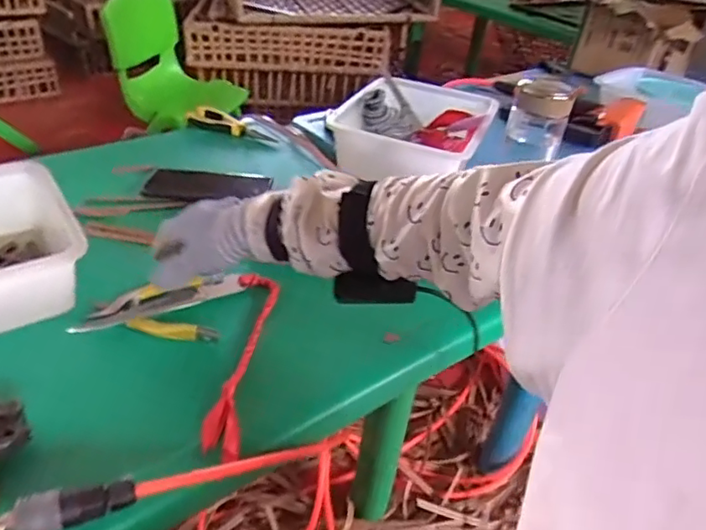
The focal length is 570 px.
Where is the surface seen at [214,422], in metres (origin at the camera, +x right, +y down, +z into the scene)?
(-0.118, 0.134, 0.484)

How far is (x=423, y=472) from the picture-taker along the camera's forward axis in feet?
3.48

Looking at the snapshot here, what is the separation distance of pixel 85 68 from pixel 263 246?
96.95 inches

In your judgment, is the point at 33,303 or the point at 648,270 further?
the point at 33,303

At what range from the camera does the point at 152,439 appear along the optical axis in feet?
1.98

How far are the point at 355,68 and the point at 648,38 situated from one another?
0.93 m

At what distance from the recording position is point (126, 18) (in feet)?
5.36

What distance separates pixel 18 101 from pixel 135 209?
6.779 ft

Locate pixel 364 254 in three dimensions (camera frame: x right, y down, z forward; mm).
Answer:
(9, -8, 450)

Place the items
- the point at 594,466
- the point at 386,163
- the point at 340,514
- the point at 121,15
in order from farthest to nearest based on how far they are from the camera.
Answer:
the point at 121,15
the point at 340,514
the point at 386,163
the point at 594,466

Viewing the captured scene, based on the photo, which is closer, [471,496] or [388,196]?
[388,196]

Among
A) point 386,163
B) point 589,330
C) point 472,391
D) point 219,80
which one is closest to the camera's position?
point 589,330

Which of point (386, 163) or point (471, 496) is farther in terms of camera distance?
point (471, 496)

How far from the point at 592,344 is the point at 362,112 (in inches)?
27.03

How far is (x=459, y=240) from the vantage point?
390mm

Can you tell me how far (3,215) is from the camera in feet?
2.17

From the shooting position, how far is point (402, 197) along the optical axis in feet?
1.34

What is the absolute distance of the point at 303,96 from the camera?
6.696 feet

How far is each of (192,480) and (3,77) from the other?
242.6 cm

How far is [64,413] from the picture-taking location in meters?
0.58

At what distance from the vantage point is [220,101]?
1952mm

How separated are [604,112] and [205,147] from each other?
0.70m

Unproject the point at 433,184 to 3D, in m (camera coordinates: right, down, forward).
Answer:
(0.056, -0.056, 0.398)
